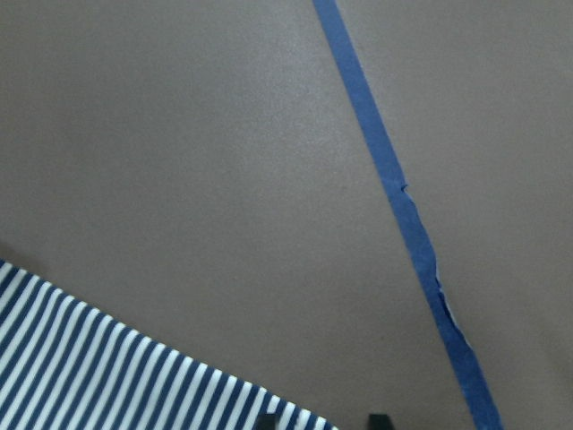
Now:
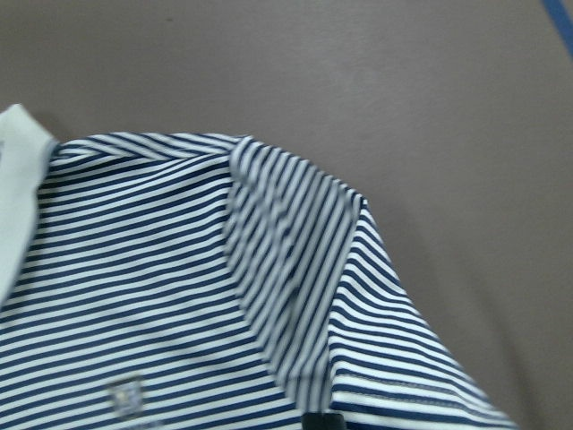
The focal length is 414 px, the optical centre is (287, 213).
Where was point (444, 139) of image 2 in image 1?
[195, 231]
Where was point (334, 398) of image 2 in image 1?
out of view
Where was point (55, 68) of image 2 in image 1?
out of view
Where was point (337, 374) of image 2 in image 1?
out of view
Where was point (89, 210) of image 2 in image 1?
out of view
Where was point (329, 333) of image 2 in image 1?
out of view
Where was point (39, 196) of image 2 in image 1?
out of view
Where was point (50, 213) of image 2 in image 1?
out of view
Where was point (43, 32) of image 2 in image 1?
out of view
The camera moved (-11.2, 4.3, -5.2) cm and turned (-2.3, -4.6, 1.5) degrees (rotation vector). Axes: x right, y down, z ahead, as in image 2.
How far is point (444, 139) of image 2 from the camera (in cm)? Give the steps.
Match in image 1: (195, 231)
Lens distortion: small
With the camera's turn undone = (195, 231) rotated by (2.3, 4.6, -1.5) degrees = (230, 216)
Shift in x = 230 - 444 = -214 px
Pixels from centre = 230 - 287 = -57 px
Depth = (focal length * move right - pixels from centre * move ahead) / shift = (414 * (-11.2) - (-57) * (-5.2)) / (-214) = (-4636.8 - 296.4) / (-214) = -4933.2 / (-214) = 23.1 cm
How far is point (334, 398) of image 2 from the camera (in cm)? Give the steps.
Match in image 1: out of view, so can't triangulate
Estimated depth: about 15.2 cm
